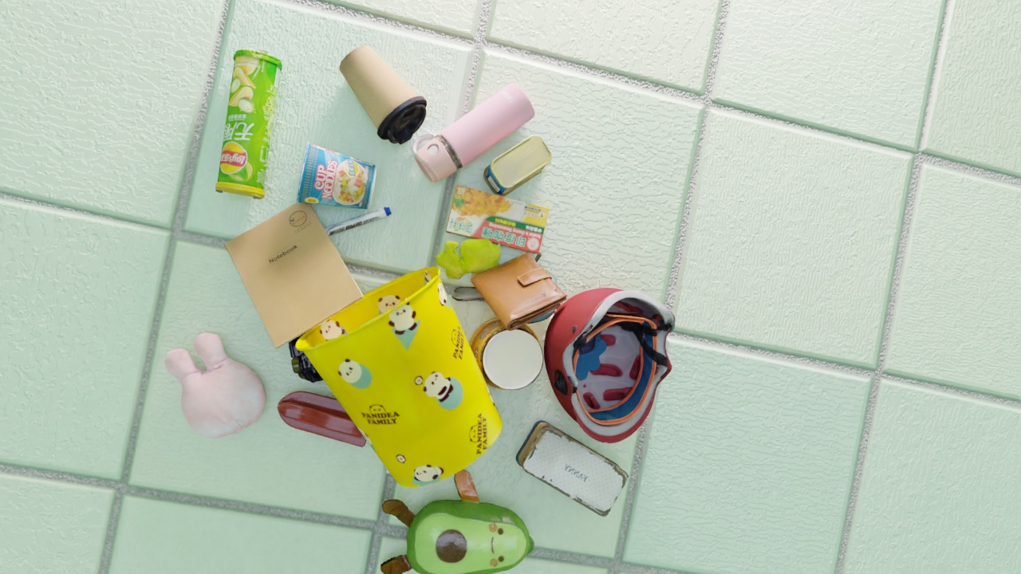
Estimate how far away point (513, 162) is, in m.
1.133
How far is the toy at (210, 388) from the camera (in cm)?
111.6
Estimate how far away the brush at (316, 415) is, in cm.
113.0
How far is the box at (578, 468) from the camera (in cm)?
118.9
